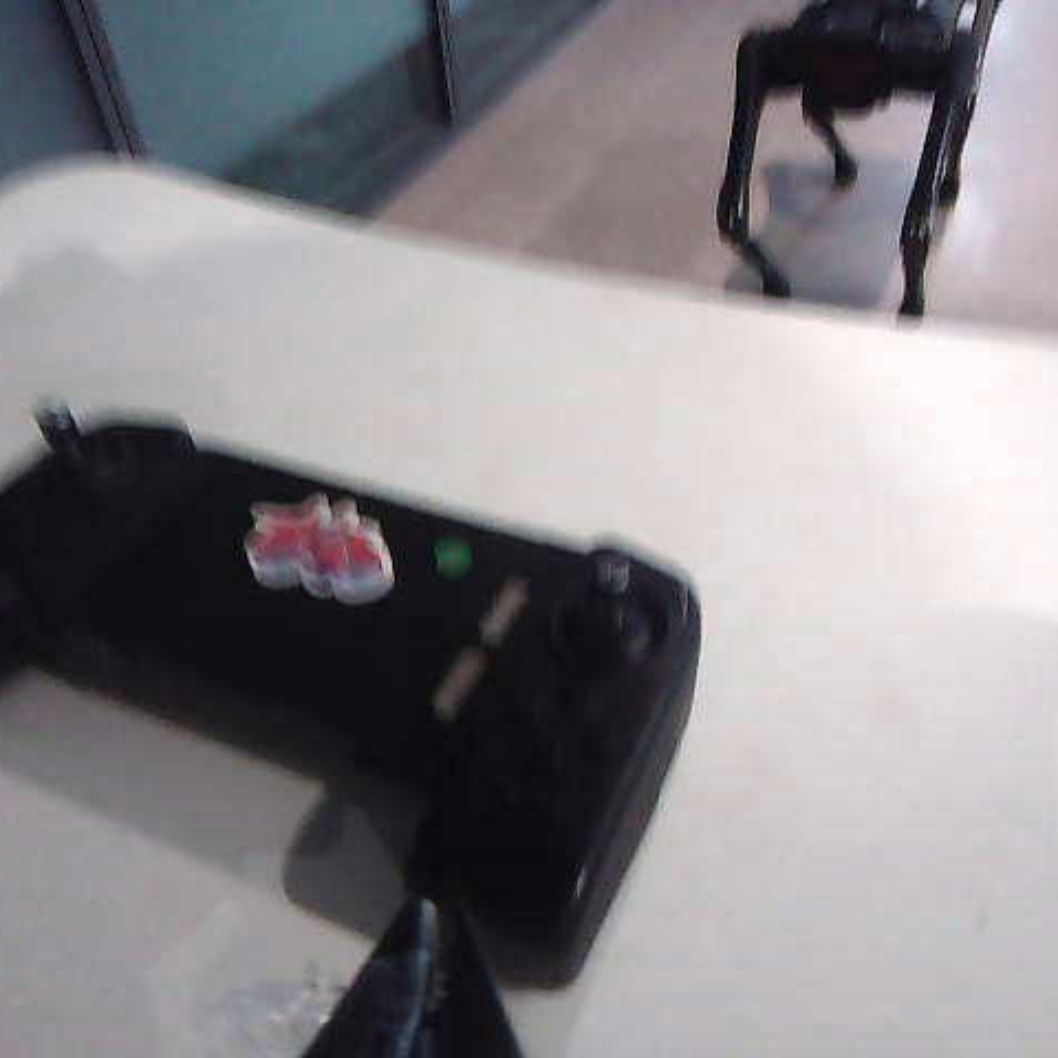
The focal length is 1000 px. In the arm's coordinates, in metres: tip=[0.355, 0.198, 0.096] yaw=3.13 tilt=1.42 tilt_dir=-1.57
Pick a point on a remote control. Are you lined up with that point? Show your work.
Remote control: at (505, 671)
Where the gripper would land if it went straight down: below the picture
Error right in the picture ≈ -0.005 m
Error up in the picture ≈ 0.119 m
Picture right, in the arm's axes = (cos(yaw), sin(yaw)) = (cos(3.13), sin(3.13)) = (-1.000, 0.012)
Picture up, in the arm's axes = (-sin(yaw), cos(yaw)) = (-0.012, -1.000)
Move = error right * picture right + error up * picture up = -0.005 * (-1.000, 0.012) + 0.119 * (-0.012, -1.000) = (0.004, -0.119) m
New position = tip + move = (0.355, 0.198) + (0.004, -0.119) = (0.359, 0.079) m
Length of the move = sqrt(0.004^2 + (-0.119)^2) = 0.119 m
Lined up (within 0.02 m)? 0.119 >= 0.02, so no
